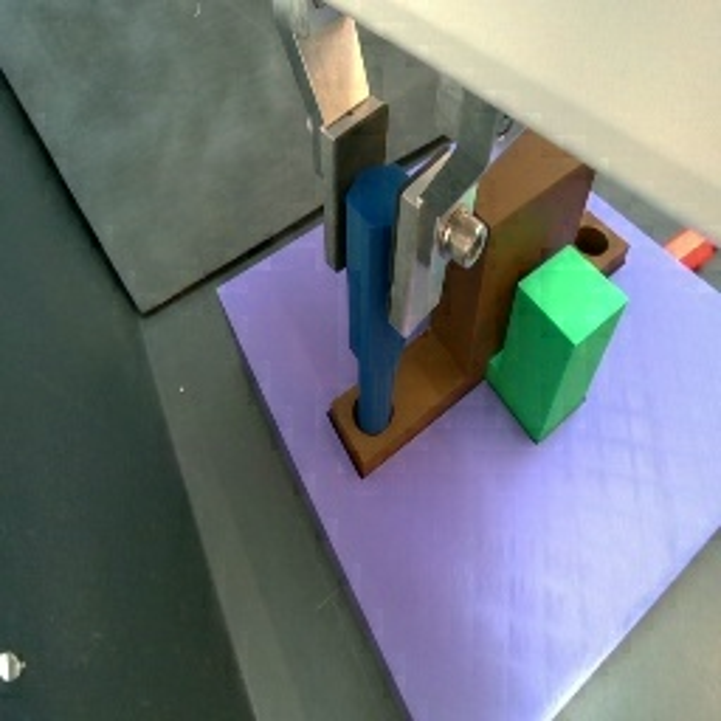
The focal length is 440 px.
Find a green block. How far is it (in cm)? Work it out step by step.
Pixel: (567, 314)
Edge pixels: (510, 325), (598, 364)
Size in pixels = √((598 − 510)² + (364 − 325)²) = 96 px
Real size ≈ 3.8 cm
Distance from the camera = focal length × real size ÷ size in pixels = 440 × 3.8 ÷ 96 = 17.4 cm
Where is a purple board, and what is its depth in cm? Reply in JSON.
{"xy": [491, 570], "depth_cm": 18.0}
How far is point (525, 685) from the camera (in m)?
0.160
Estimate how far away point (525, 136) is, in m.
0.185
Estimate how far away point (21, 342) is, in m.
0.199
